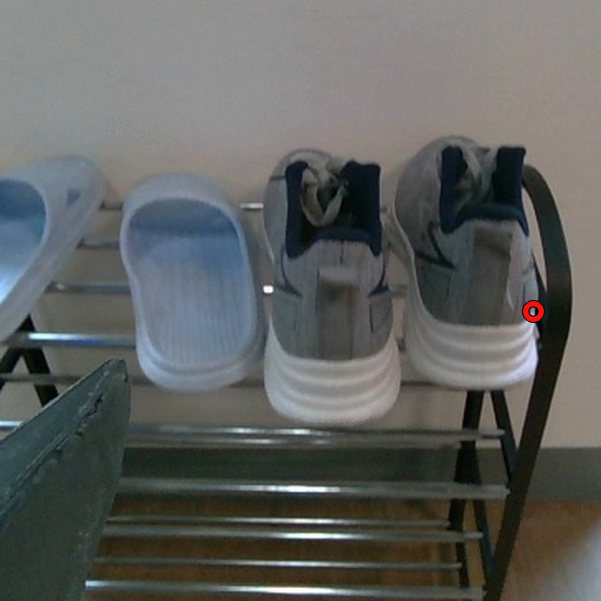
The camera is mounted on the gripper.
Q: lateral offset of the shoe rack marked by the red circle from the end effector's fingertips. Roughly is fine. 10 centimetres right
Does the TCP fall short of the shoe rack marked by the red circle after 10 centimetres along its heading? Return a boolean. true
